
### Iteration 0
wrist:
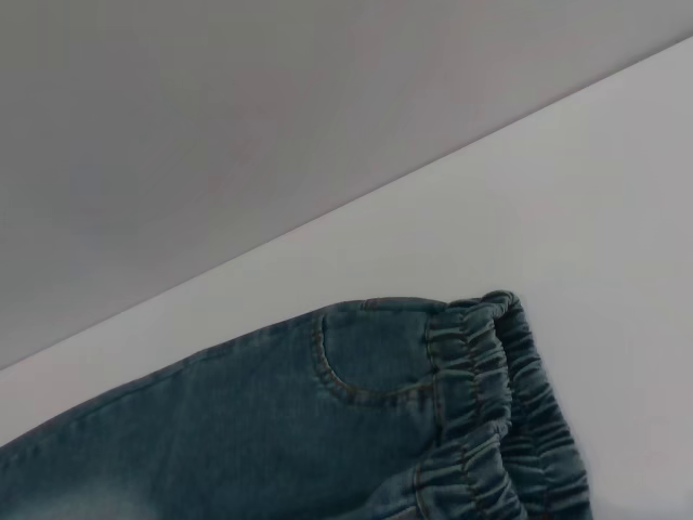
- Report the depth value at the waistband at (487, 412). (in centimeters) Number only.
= 32.9
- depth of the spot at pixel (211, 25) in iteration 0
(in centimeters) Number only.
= 36.4
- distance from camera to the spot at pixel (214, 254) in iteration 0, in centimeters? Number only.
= 52.7

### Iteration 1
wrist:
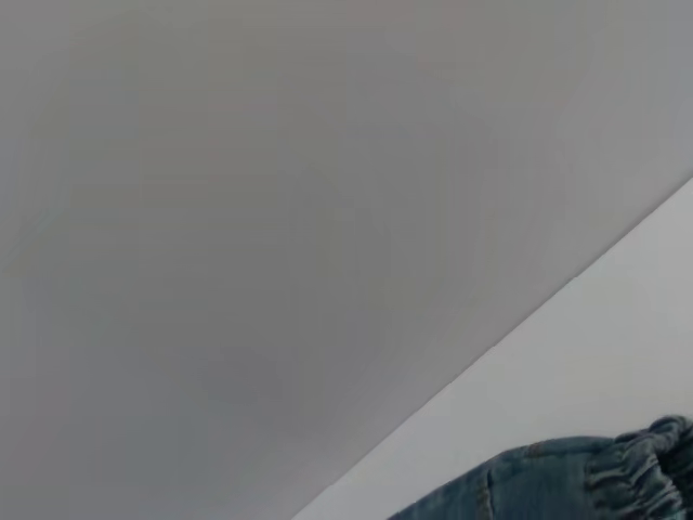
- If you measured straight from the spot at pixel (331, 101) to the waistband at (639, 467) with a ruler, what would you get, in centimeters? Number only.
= 23.7
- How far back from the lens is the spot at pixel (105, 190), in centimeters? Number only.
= 38.5
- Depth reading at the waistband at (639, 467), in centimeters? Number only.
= 30.1
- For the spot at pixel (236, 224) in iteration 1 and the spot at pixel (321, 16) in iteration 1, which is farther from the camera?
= spot at pixel (236, 224) in iteration 1
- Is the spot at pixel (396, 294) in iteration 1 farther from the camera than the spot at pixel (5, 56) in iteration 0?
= yes
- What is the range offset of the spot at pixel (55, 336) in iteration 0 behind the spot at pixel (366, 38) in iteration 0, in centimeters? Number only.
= 19.3
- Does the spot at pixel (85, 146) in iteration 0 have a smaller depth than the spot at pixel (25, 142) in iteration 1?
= no
